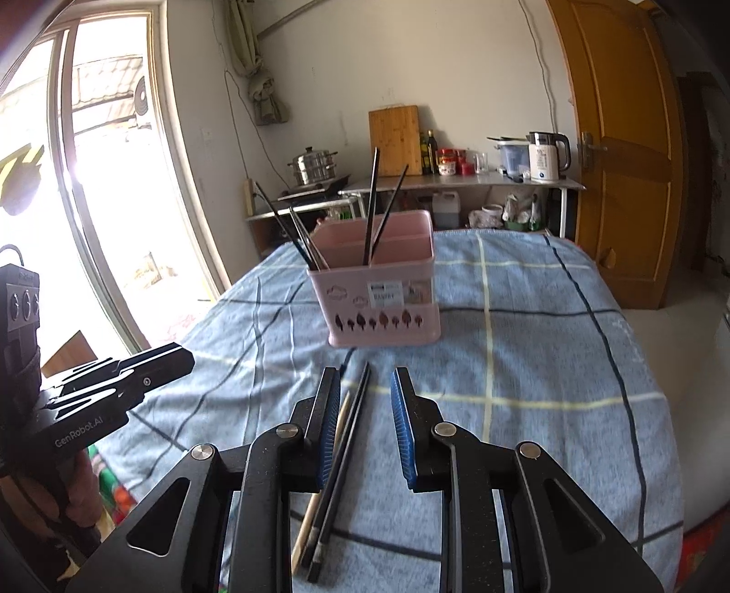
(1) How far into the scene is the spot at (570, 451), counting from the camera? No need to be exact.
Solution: Its depth is about 17 cm.
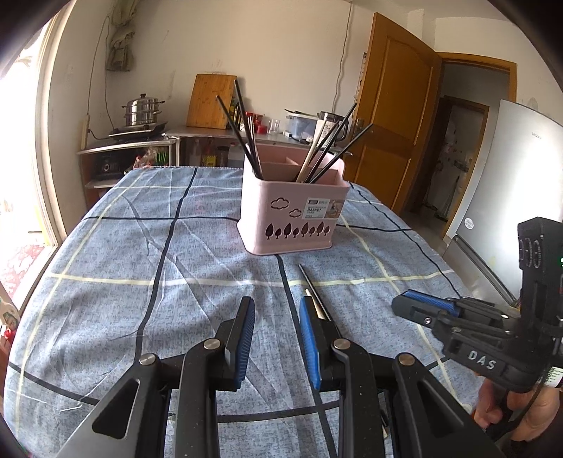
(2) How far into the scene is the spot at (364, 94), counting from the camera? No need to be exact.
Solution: Its depth is about 115 cm.
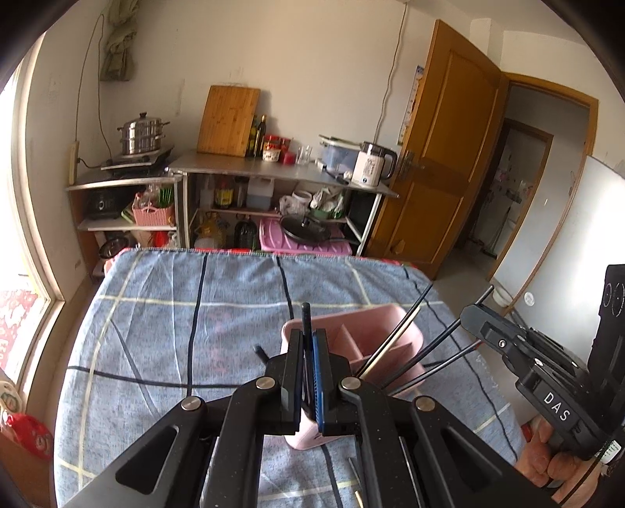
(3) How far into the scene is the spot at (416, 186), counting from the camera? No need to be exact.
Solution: Its depth is about 133 cm.
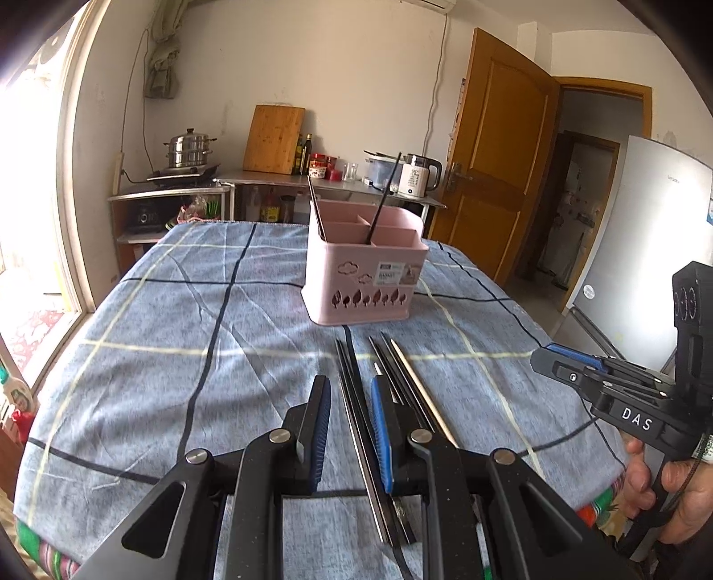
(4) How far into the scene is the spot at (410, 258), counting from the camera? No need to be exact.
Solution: Its depth is about 34 cm.
